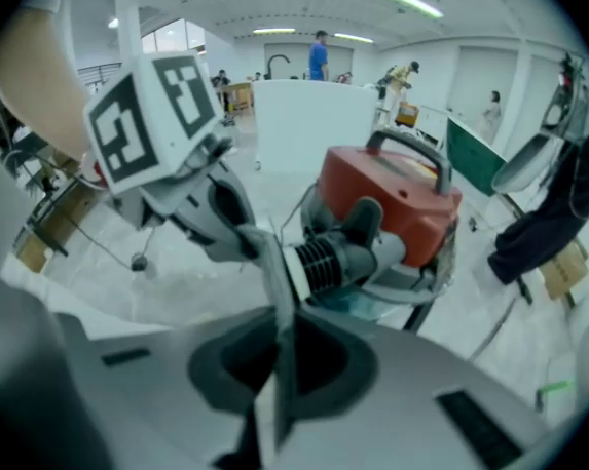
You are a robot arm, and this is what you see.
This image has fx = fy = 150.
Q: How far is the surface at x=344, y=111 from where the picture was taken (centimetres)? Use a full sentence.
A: From where the picture was taken, the surface at x=344, y=111 is about 71.9 cm away.
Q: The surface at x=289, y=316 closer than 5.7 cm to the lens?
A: Nope
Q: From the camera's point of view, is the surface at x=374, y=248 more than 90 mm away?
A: Yep
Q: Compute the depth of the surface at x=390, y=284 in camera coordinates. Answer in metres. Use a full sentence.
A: Relative to the camera, the surface at x=390, y=284 sits at a depth of 0.176 m.
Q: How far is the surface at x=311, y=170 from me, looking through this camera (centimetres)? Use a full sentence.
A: Seen from the camera, the surface at x=311, y=170 lies at a depth of 101.9 cm.
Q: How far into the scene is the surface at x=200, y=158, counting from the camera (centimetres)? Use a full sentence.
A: The range from the camera to the surface at x=200, y=158 is 10.1 cm.
